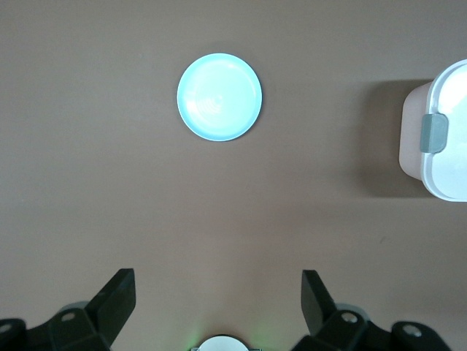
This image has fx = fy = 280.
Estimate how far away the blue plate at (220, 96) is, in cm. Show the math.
Actual size ≈ 18.5 cm
Edge pixels: (219, 53), (219, 140)
Apparent size = 140 - 53 = 87 px
Distance from the camera = focal length × actual size / apparent size = 280 × 18.5 / 87 = 59.5 cm
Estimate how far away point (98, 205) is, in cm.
68.7
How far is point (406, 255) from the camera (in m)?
0.667
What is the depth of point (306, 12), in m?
0.592
